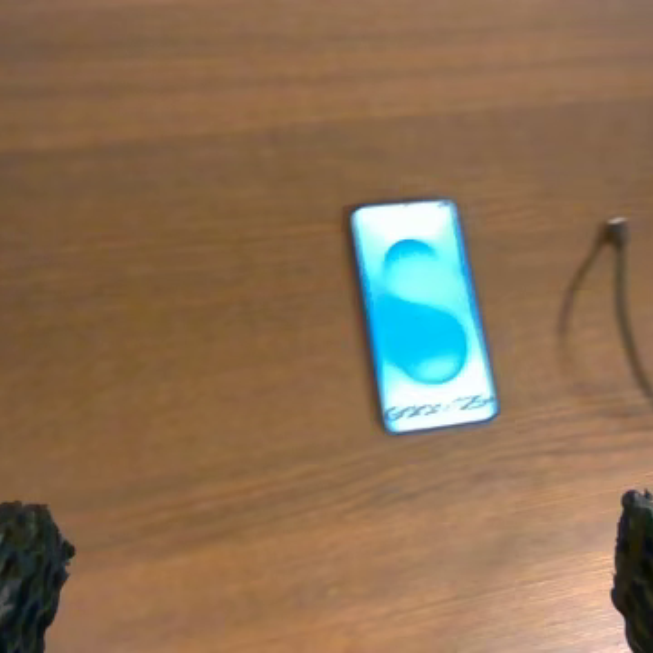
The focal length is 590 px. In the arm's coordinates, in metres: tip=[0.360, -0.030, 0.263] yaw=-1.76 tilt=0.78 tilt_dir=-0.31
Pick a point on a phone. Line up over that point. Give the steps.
Phone: at (427, 338)
Going straight down, the gripper lands at: (284, 525)
Error right in the picture ≈ 0.088 m
Error up in the picture ≈ 0.118 m
Picture right, in the arm's axes = (cos(yaw), sin(yaw)) = (cos(-1.76), sin(-1.76)) = (-0.188, -0.982)
Picture up, in the arm's axes = (-sin(yaw), cos(yaw)) = (0.982, -0.188)
Move = error right × picture right + error up × picture up = 0.088 × (-0.188, -0.982) + 0.118 × (0.982, -0.188) = (0.099, -0.109) m
New position = tip + move = (0.360, -0.030) + (0.099, -0.109) = (0.459, -0.139) m
Length of the move = √(0.099² + (-0.109)²) = 0.147 m
Already lined up (within 0.02 m)? 0.147 ≥ 0.02, so no
